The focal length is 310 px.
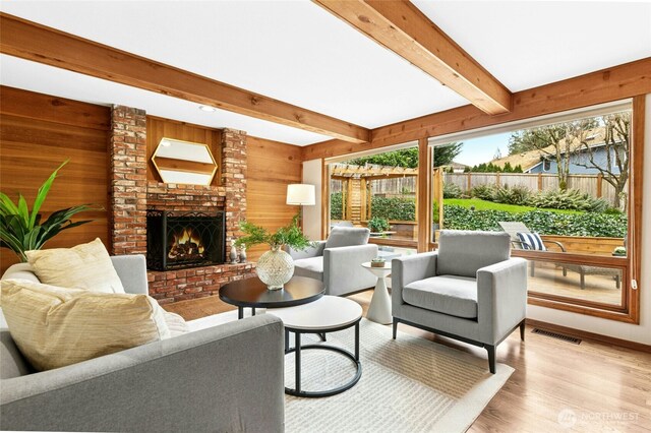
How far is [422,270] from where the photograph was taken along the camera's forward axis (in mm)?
2787

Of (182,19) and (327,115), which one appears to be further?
(327,115)

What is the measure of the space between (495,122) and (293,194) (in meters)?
2.78

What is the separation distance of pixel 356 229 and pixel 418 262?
1197 mm

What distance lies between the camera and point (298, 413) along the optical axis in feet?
5.45

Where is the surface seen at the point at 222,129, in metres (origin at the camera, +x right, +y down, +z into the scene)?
(-1.47, -1.24, 4.45)

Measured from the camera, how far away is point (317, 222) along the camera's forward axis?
17.5 ft

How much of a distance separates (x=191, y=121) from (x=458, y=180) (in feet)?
11.4

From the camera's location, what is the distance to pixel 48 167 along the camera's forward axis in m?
3.31

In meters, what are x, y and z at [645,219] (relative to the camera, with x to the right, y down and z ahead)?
(2.52, 0.02, 2.46)

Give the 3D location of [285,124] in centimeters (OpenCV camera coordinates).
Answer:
(-47, -107, 365)

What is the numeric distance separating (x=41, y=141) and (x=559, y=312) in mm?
5377

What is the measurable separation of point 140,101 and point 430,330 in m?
3.66

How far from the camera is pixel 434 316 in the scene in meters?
2.33

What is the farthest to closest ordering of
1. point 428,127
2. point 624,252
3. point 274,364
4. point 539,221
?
1. point 428,127
2. point 539,221
3. point 624,252
4. point 274,364

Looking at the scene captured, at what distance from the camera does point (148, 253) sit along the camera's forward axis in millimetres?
3949

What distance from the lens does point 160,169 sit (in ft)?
13.0

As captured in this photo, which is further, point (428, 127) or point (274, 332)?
point (428, 127)

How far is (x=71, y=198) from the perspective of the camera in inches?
135

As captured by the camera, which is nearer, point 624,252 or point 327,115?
point 624,252

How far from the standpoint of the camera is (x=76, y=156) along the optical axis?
3465mm

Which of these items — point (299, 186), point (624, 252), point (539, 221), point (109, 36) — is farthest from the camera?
point (299, 186)

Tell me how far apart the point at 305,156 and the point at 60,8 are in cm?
386
